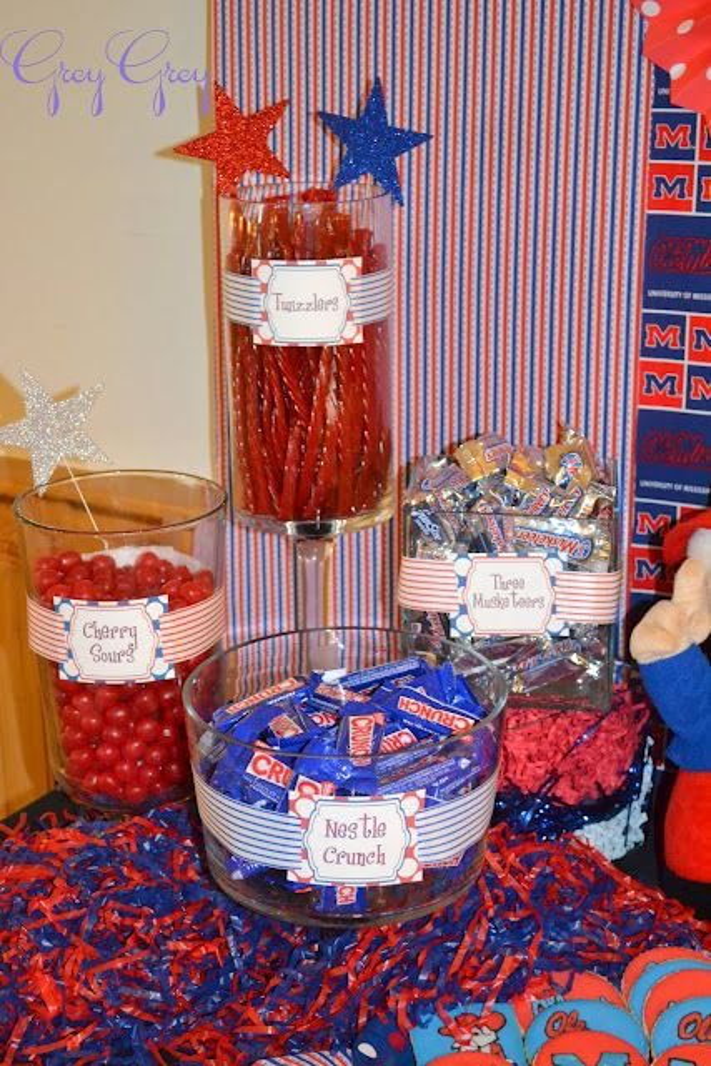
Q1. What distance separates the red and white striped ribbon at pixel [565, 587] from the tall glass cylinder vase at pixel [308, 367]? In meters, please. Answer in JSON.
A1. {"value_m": 0.28}

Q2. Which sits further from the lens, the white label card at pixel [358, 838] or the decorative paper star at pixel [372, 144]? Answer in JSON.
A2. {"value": "decorative paper star"}

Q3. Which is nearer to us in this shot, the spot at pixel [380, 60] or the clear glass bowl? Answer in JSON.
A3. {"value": "clear glass bowl"}

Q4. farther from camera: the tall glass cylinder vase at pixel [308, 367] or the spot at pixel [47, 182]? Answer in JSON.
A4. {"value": "spot at pixel [47, 182]"}

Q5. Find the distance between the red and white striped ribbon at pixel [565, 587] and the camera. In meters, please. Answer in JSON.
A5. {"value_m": 1.89}

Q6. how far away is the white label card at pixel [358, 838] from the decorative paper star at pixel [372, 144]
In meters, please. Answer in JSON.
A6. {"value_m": 0.67}

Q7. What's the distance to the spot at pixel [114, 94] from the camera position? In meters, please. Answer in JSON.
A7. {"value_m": 2.27}

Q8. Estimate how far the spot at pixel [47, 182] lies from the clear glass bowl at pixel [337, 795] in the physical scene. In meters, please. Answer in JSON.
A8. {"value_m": 0.91}

